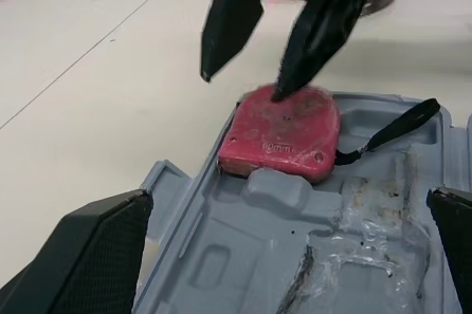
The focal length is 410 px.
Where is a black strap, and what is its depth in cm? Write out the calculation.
Position in the image: (421, 113)
Endpoints: (336, 164), (439, 103)
Size in pixels = sqrt((439 - 336)**2 + (164 - 103)**2) = 120 px
Real size ~ 6.3 cm
Distance from the camera = focal length * real size / size in pixels = 410 * 6.3 / 120 = 21.5 cm
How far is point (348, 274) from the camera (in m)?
0.173
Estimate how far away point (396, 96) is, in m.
0.233
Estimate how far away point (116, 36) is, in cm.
40.3
